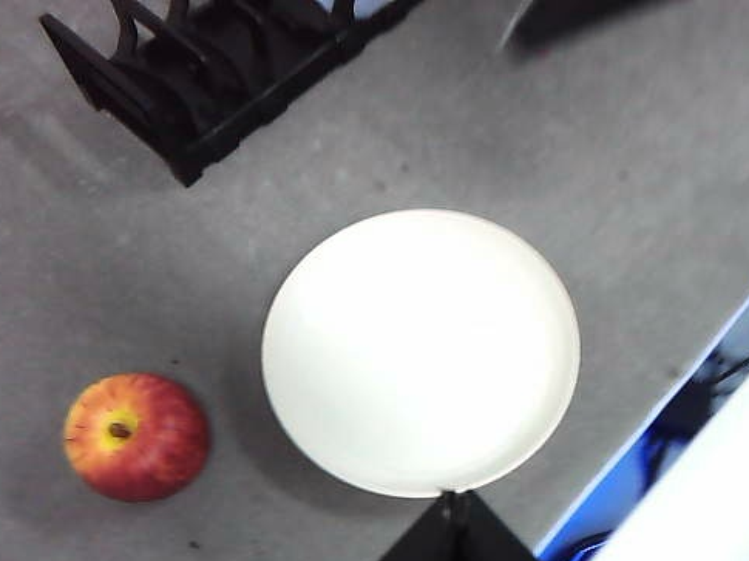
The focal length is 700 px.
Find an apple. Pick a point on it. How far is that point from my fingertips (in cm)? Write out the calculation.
Where the fingertips would meet: pixel (463, 540), depth ≈ 12.3 cm
Apple: pixel (135, 436), depth ≈ 37.5 cm
Ahead = object depth - fingertip depth = 37.5 - 12.3 = 25.2 cm
Right of the fingertips ≈ -17.3 cm
Down from the fingertips ≈ 0.5 cm
Straight-line distance = √(ahead² + right² + down²) = √(25.2² + (-17.3)² + 0.5²) = 30.6 cm
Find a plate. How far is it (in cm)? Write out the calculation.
Pixel: (420, 348)
Opposite edges: (263, 353), (579, 353)
Apparent span = 579 - 263 = 316 px
Real span ≈ 20.3 cm
Distance = focal length · real span / apparent span = 700 · 20.3 / 316 = 45.0 cm
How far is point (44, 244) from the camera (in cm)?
49.4
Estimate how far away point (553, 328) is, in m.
0.459
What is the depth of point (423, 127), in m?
0.541
